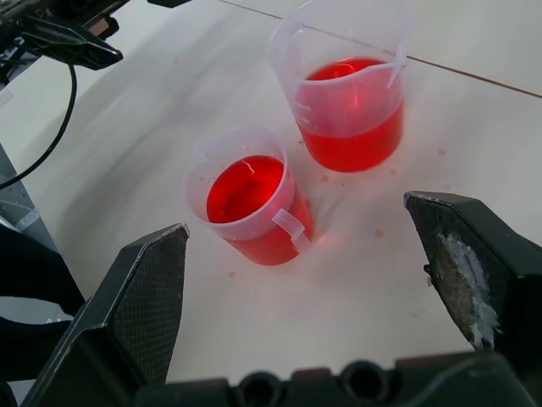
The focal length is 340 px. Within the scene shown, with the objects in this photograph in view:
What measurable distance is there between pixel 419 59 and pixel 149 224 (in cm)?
29.0

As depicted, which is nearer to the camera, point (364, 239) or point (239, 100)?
point (364, 239)

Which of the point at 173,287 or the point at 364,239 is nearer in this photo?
the point at 173,287

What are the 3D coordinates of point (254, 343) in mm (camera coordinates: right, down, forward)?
(-8, 97, 229)

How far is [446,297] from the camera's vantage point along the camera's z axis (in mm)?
81

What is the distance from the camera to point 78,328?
0.190ft

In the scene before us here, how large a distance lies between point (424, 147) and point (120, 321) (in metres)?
0.255

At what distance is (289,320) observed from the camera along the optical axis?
0.230 meters

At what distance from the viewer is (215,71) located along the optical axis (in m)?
0.402

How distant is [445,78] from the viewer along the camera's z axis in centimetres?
28.1

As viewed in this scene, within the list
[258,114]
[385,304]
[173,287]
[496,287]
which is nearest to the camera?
[496,287]

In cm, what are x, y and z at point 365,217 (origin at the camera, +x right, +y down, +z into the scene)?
(7.3, 1.1, 24.8)

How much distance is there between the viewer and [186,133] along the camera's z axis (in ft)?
1.193

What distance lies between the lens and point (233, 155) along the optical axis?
24.6 centimetres

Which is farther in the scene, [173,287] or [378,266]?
[378,266]

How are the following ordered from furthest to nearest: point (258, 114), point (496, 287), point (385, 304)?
point (258, 114), point (385, 304), point (496, 287)

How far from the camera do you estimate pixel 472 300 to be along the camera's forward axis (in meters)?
0.070

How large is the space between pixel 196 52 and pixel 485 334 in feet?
1.475

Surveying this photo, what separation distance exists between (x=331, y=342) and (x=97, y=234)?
247 mm

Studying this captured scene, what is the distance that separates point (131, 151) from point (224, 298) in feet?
0.711

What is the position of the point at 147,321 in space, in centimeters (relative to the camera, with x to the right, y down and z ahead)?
(-2.5, 2.5, 7.0)

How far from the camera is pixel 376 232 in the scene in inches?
9.43

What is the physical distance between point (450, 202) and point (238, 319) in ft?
0.639
